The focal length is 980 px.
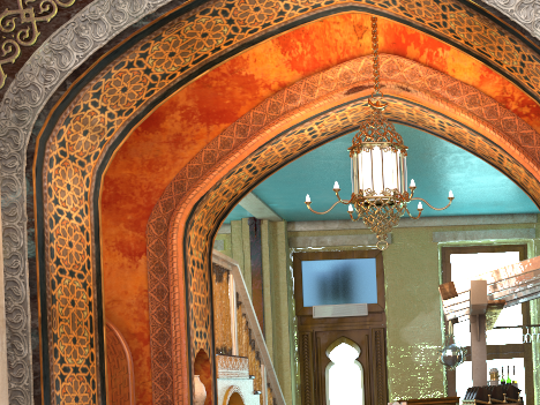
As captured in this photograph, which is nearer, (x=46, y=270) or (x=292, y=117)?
(x=46, y=270)

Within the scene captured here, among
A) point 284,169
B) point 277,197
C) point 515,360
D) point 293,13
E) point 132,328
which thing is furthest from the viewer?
point 515,360

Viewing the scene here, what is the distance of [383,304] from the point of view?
1757cm

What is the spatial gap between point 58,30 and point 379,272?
1123 cm

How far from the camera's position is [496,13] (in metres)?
6.73

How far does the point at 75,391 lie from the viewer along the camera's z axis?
24.0 ft

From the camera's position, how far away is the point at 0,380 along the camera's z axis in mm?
4827

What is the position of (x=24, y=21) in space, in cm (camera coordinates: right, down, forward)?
(-141, -106, 721)

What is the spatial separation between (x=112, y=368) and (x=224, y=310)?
2253mm

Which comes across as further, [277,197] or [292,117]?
[277,197]

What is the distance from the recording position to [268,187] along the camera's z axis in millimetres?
15054

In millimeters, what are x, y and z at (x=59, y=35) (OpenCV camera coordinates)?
(-1201, -972, 7071)

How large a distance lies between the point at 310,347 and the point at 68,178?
1058cm

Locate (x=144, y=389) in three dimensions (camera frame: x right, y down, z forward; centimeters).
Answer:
(-112, 175, 997)

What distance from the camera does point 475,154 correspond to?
35.6 ft

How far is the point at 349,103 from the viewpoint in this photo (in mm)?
10256

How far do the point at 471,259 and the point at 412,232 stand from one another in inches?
44.0

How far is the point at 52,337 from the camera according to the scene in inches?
278

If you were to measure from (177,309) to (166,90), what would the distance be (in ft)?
8.54

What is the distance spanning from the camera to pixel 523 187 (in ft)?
34.9

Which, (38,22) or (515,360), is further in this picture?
(515,360)

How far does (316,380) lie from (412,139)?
6735mm

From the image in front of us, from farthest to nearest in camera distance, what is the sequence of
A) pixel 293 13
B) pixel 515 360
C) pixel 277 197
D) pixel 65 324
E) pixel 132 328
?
pixel 515 360 > pixel 277 197 > pixel 132 328 > pixel 293 13 > pixel 65 324
